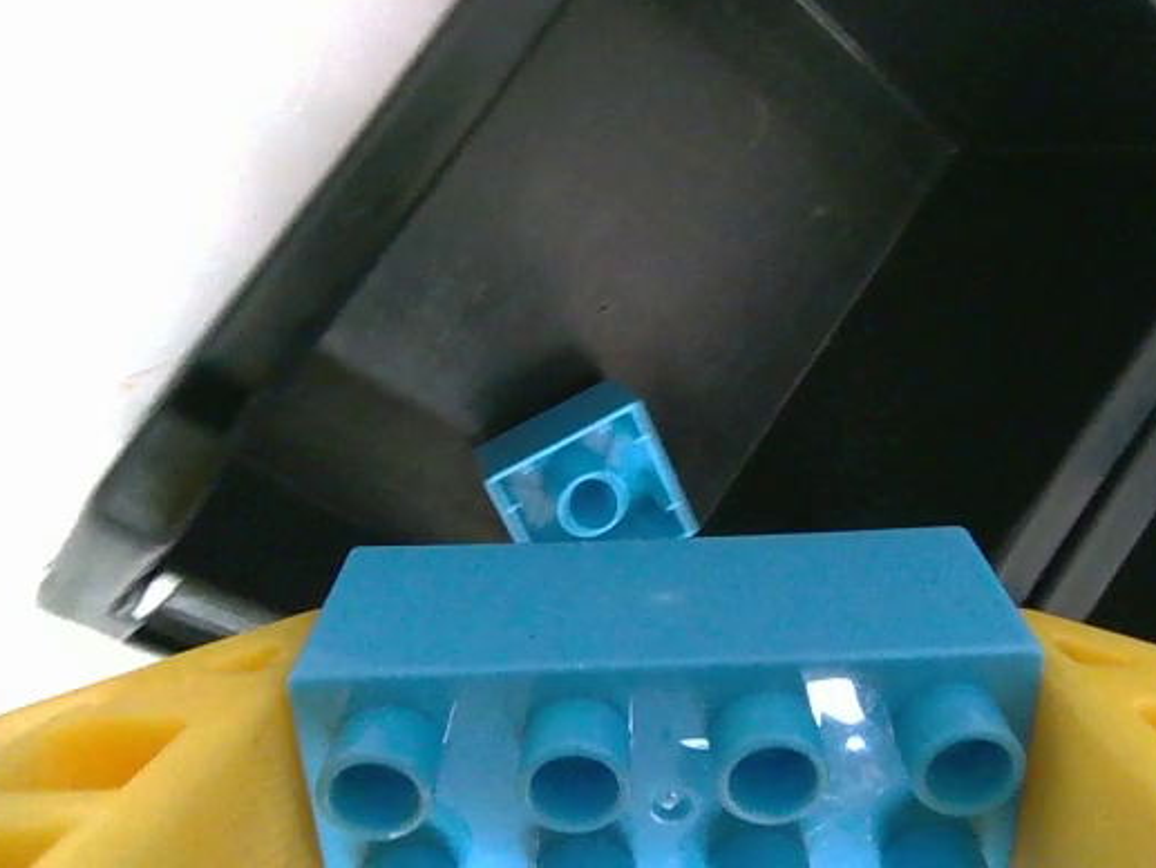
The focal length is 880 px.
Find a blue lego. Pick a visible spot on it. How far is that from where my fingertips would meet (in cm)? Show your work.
Where the fingertips would meet: at (666, 657), depth ≈ 9.4 cm
Blue lego: at (768, 701), depth ≈ 7.3 cm
Forward = object depth - fingertip depth = 7.3 - 9.4 = -2.1 cm
Right of the fingertips ≈ 0.8 cm
Down from the fingertips ≈ -0.4 cm
Distance = √(forward² + right² + down²) = √((-2.1)² + 0.8² + (-0.4)²) = 2.3 cm
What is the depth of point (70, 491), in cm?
16.2
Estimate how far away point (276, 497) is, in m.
0.166
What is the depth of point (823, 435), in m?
0.188
